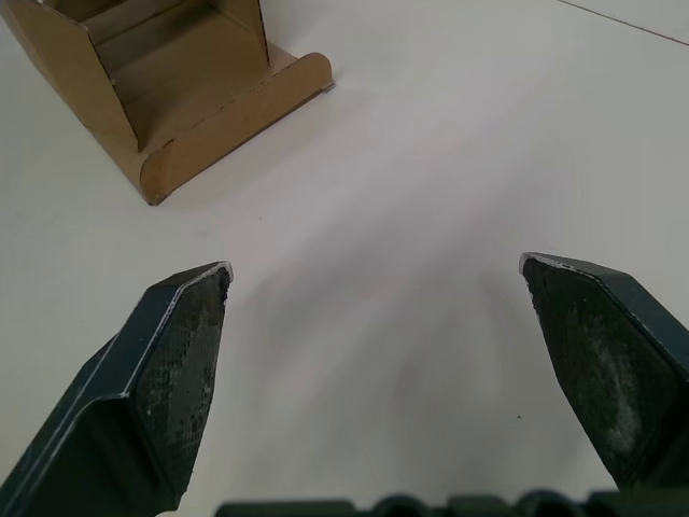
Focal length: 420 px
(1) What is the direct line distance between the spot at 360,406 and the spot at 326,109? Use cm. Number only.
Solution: 12.4
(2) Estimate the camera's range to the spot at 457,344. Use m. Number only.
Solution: 0.124
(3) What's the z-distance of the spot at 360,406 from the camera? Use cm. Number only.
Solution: 11.8
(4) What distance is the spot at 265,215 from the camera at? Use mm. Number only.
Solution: 156
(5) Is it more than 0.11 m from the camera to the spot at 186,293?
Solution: no
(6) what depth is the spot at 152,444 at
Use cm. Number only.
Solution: 6.1
